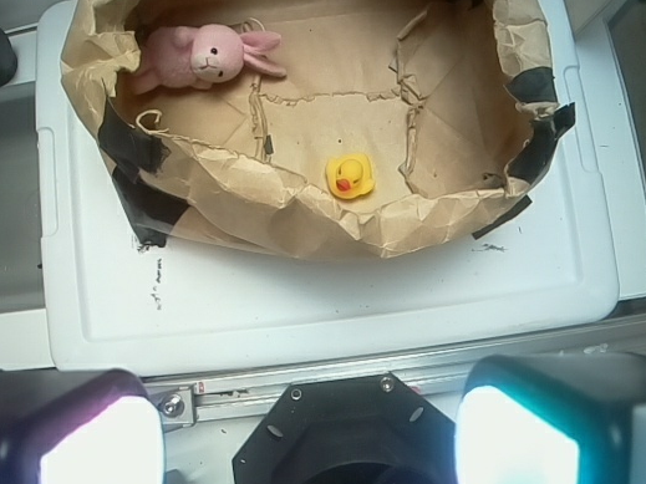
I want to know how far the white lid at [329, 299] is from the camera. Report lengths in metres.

Around 0.287 metres

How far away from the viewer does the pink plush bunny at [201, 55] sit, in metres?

Around 0.265 metres

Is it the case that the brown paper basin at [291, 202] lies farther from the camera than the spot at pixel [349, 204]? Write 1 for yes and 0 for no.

0

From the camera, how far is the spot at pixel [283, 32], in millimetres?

Around 306 millimetres

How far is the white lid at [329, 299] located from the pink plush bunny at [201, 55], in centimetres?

Around 18.5 centimetres

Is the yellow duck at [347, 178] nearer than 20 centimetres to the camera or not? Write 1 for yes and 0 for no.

0

